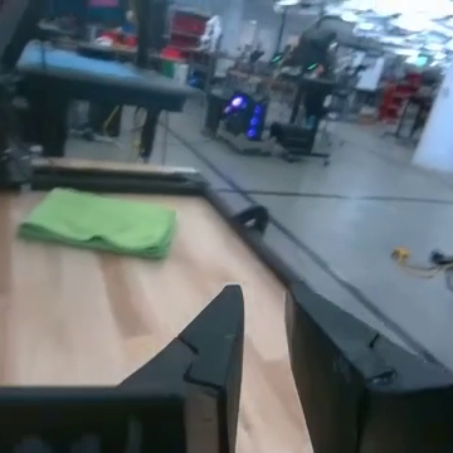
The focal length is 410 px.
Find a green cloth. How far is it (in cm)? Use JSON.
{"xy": [78, 219], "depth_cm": 57.3}
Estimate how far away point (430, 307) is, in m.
2.41
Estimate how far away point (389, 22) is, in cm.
510.7
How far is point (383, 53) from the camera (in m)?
5.21
